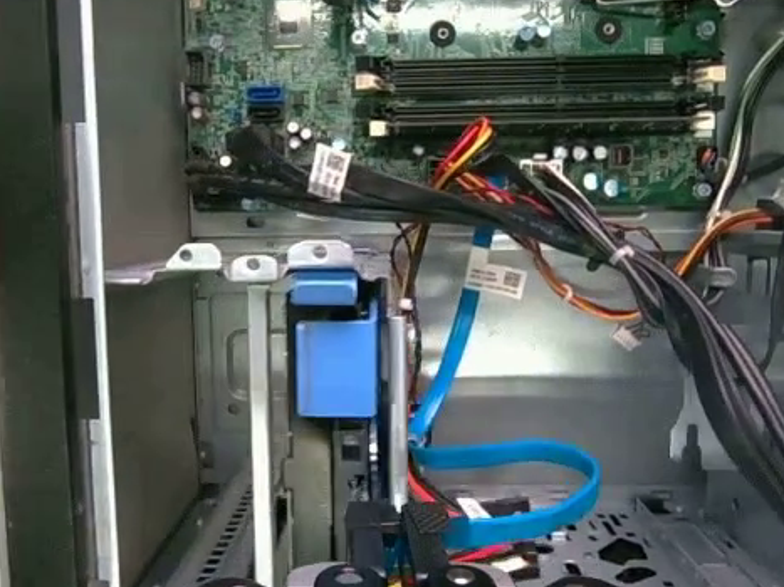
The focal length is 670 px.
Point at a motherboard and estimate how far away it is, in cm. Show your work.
Pixel: (375, 9)
Opposite edges: (187, 38), (721, 38)
Size in the image = 721 − 187 = 534 px
Physical size ≈ 24.4 cm
Distance = focal length × physical size / size in the image = 670 × 24.4 / 534 = 30.6 cm
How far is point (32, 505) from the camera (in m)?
0.170
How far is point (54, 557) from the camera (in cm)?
17.1
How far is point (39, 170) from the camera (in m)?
0.163
